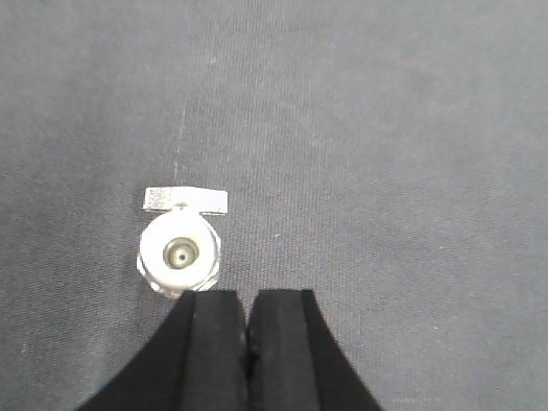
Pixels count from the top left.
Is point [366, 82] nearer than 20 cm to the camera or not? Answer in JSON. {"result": false}
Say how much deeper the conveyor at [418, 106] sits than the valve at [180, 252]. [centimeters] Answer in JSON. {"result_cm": 10.2}
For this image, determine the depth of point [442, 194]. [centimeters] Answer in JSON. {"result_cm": 36.2}
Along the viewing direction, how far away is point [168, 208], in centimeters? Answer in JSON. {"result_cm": 28.7}
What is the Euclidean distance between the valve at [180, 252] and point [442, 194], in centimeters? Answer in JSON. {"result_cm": 18.9}
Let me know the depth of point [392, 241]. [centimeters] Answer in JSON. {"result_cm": 35.0}
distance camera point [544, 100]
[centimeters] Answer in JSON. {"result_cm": 38.8}
